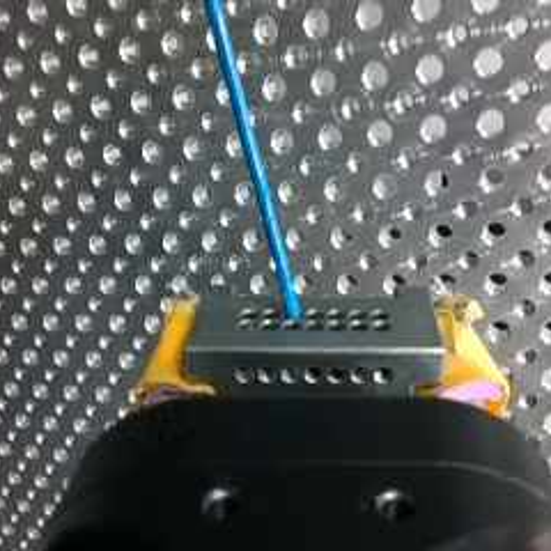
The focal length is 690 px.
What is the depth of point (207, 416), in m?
0.086
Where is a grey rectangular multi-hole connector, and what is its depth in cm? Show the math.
Position in the image: (363, 343)
Endpoints: (189, 345), (439, 341)
Size in pixels = sqrt((439 - 189)^2 + (345 - 341)^2) = 250 px
Actual size ≈ 4.0 cm
Depth = focal length * actual size / size in pixels = 690 * 4.0 / 250 = 11.0 cm
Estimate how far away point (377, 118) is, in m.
0.261
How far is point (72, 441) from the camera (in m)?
0.388
